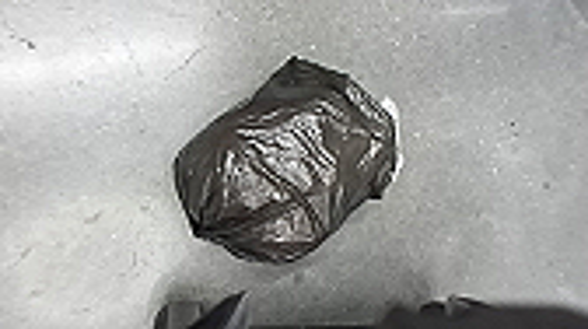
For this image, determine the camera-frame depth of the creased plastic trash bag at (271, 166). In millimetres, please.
424 millimetres
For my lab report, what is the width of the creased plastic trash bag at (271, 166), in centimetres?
23.2 centimetres
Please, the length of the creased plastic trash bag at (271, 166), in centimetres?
32.8 centimetres
